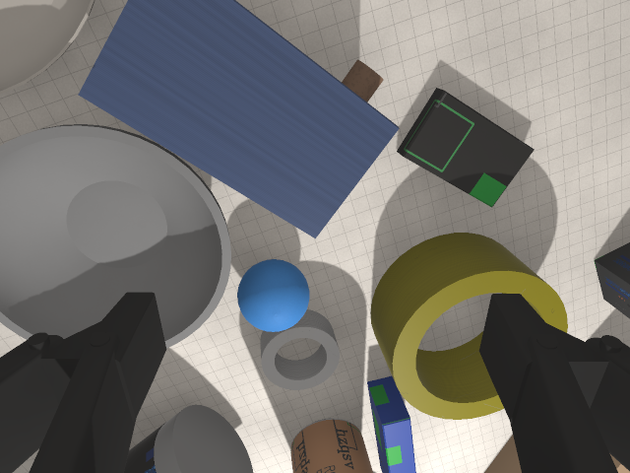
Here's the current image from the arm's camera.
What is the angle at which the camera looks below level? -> 64 degrees
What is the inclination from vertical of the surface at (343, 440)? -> 0 degrees
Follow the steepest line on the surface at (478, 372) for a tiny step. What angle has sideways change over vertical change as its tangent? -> 0 degrees
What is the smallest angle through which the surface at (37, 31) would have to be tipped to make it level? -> 15 degrees
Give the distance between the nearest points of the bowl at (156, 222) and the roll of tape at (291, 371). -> 5 centimeters
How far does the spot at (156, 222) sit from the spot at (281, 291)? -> 8 centimeters
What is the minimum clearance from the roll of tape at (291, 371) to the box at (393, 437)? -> 4 centimeters
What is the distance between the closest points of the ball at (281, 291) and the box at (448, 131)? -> 8 centimeters
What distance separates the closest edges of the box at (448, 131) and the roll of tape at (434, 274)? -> 2 centimeters
